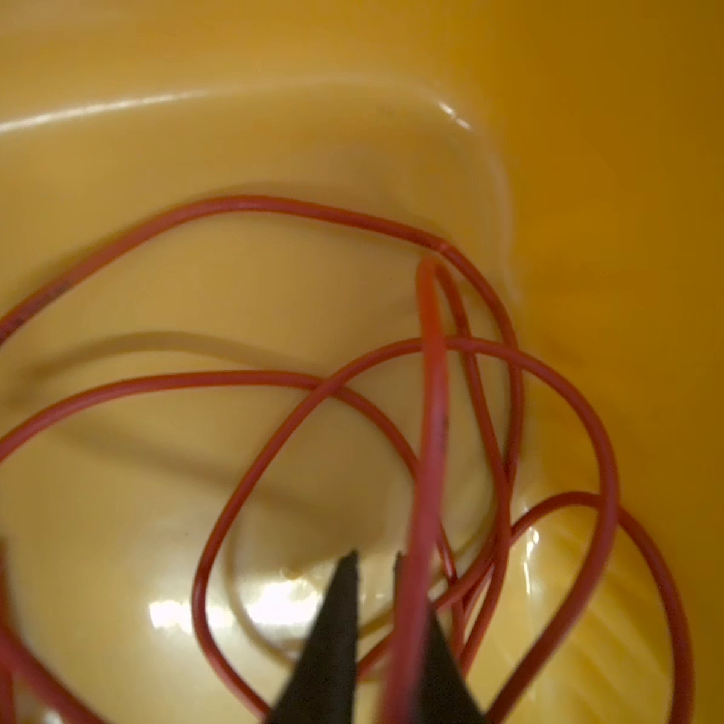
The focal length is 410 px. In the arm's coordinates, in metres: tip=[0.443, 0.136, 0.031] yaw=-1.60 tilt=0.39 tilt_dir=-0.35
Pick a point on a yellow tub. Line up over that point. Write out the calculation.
Yellow tub: at (651, 159)
Going straight down, the gripper lands at: (364, 550)
Offset right in the picture ≈ 0.042 m
Offset up in the picture ≈ 0.081 m
Picture right, in the arm's axes = (cos(yaw), sin(yaw)) = (cos(-1.60), sin(-1.60)) = (-0.029, -1.000)
Picture up, in the arm's axes = (-sin(yaw), cos(yaw)) = (1.000, -0.029)
Move = offset right × picture right + offset up × picture up = 0.042 × (-0.029, -1.000) + 0.081 × (1.000, -0.029) = (0.080, -0.044) m
Target = tip + move = (0.443, 0.136) + (0.080, -0.044) = (0.523, 0.092) m
Distance to move = √(0.080² + (-0.044)²) = 0.091 m
Lined up before moving (within 0.02 m)? 0.091 ≥ 0.02, so no
